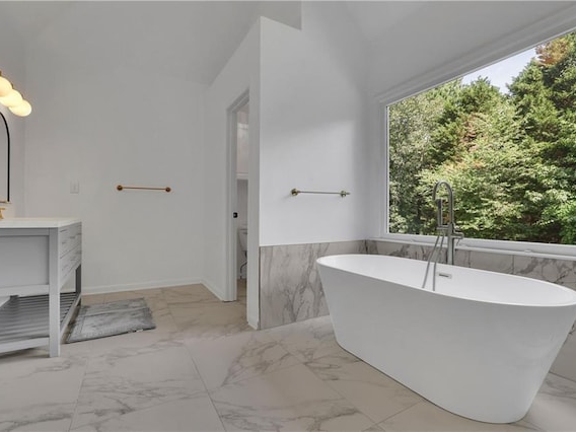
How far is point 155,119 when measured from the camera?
3.42m

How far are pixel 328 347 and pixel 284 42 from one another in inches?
89.5

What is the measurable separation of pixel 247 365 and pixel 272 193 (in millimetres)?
1194

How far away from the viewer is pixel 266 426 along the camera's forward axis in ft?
3.99

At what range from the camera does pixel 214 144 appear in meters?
3.31

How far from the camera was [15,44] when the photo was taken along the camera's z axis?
262cm

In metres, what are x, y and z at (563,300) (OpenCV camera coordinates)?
(1.20, 0.37, 1.34)

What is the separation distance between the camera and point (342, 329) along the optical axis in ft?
6.32

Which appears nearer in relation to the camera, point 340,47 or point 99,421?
point 99,421

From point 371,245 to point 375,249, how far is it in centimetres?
6

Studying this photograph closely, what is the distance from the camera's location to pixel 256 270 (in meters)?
2.32

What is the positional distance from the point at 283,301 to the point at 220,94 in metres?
2.19

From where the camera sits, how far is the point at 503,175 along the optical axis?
2.01m

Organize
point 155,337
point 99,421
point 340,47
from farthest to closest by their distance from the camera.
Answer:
point 340,47, point 155,337, point 99,421

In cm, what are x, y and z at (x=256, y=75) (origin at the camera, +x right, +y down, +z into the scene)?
(-25, -108, 231)

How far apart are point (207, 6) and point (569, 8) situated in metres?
2.82

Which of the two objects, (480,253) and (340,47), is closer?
(480,253)

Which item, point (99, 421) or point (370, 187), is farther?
point (370, 187)

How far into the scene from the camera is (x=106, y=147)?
3199 millimetres

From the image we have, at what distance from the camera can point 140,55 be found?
322 centimetres

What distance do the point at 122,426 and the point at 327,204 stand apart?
197 centimetres

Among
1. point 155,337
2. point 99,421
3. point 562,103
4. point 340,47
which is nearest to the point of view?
point 99,421

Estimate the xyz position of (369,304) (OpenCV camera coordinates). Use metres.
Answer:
(0.45, 0.49, 1.67)
